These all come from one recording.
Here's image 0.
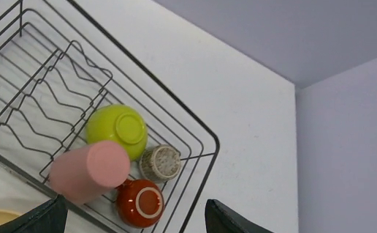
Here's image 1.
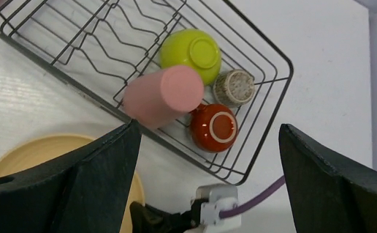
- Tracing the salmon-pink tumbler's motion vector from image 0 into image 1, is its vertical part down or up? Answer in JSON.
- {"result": "up"}
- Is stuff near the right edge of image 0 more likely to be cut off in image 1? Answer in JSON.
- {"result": "yes"}
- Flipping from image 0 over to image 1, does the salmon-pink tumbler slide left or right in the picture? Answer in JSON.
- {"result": "right"}
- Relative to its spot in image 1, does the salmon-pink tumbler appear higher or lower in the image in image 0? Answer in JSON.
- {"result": "lower"}
